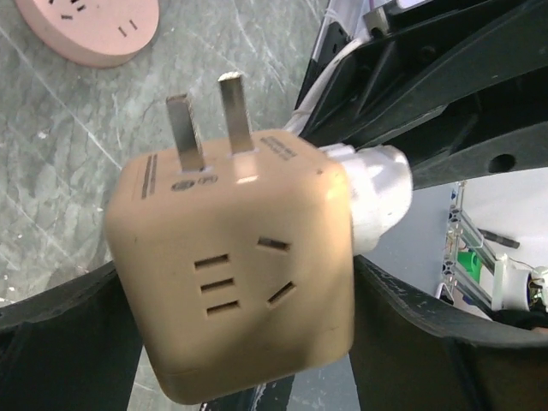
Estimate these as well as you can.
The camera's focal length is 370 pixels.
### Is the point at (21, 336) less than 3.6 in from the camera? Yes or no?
Yes.

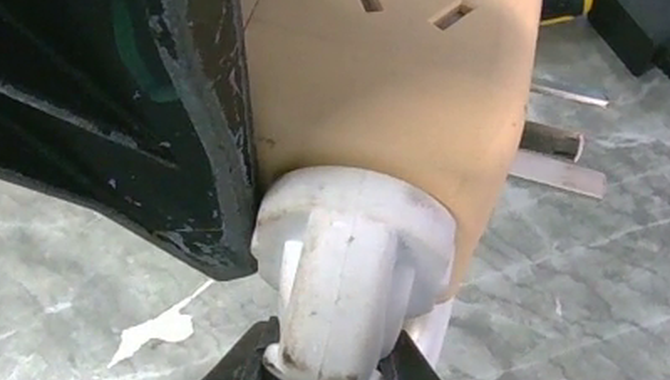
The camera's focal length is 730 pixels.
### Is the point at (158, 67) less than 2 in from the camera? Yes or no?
No.

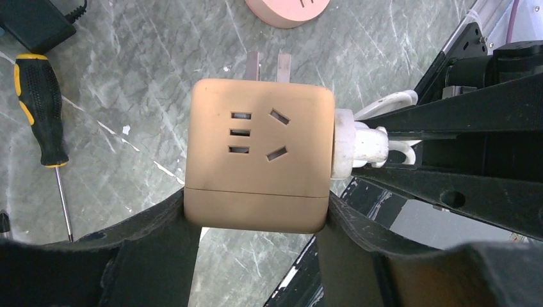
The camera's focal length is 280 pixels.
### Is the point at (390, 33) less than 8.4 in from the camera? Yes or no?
No.

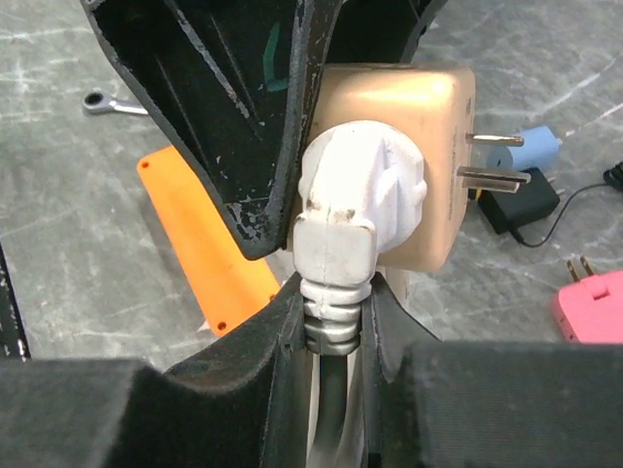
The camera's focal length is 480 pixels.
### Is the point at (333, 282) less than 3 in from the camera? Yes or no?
No.

